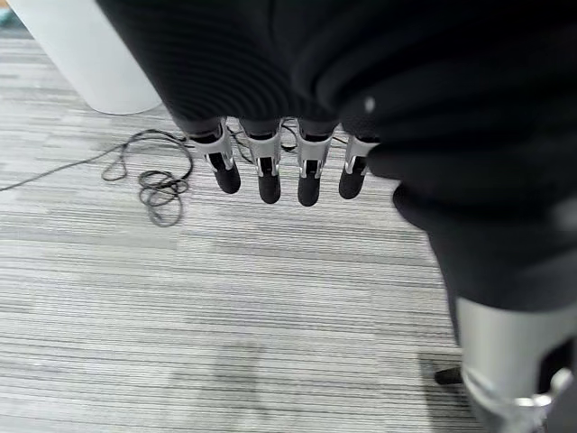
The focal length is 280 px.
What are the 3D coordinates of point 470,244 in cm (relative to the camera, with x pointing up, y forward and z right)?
(-0.2, 6.6, 4.1)

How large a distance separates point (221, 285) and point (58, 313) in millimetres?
322

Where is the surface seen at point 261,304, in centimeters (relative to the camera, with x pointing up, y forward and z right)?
(-14.8, 59.9, -7.0)

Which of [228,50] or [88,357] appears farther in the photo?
[88,357]

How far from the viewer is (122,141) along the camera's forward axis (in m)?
0.80

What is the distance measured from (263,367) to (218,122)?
537 millimetres

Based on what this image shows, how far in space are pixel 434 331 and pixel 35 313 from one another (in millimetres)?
822

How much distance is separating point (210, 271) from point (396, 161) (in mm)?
600

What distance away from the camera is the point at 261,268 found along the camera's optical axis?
2.087 ft

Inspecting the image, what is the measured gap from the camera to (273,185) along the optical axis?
181 millimetres

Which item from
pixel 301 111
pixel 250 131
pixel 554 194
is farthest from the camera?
pixel 250 131

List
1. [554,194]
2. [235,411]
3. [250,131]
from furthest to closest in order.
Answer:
[235,411]
[250,131]
[554,194]

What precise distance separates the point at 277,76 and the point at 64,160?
0.94 meters

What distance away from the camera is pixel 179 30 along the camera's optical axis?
2.21 inches

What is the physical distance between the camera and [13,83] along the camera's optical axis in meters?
0.90

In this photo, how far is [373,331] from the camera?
0.59 meters

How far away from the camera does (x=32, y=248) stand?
63.6cm

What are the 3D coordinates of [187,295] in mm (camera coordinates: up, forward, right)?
(-128, 595, -226)

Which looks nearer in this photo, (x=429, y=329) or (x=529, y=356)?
(x=529, y=356)

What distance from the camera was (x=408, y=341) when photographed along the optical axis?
23.46 inches

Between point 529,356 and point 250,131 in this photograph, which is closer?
point 529,356

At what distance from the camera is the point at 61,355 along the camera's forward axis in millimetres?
532

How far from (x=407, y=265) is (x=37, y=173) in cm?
97.1
